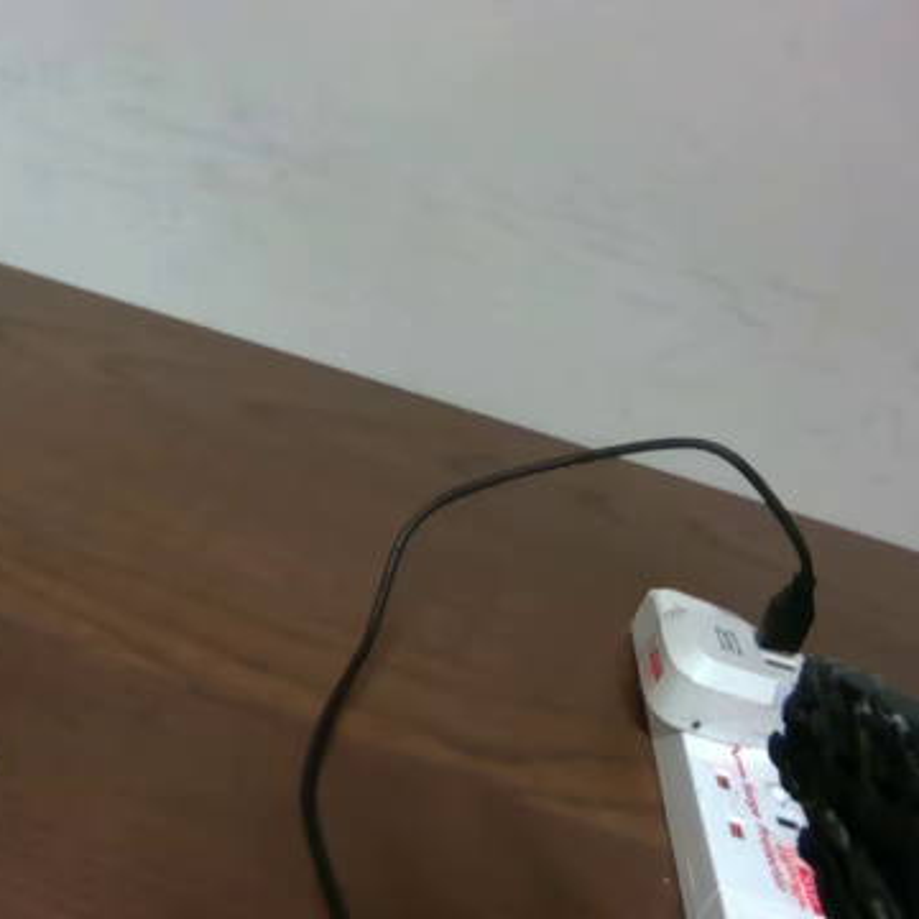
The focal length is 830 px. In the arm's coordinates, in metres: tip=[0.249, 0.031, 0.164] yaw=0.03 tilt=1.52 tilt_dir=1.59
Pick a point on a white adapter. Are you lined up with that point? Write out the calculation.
White adapter: at (716, 685)
Going straight down, the gripper lands: below the picture
Offset right in the picture ≈ 0.173 m
Offset up in the picture ≈ 0.174 m
Picture right, in the arm's axes = (cos(yaw), sin(yaw)) = (cos(0.03), sin(0.03)) = (1.000, 0.030)
Picture up, in the arm's axes = (-sin(yaw), cos(yaw)) = (-0.030, 1.000)
Move = offset right × picture right + offset up × picture up = 0.173 × (1.000, 0.030) + 0.174 × (-0.030, 1.000) = (0.168, 0.179) m
Goal = tip + move = (0.249, 0.031) + (0.168, 0.179) = (0.417, 0.210) m
Distance to move = √(0.168² + 0.179²) = 0.245 m
Lined up (within 0.02 m)? 0.245 ≥ 0.02, so no
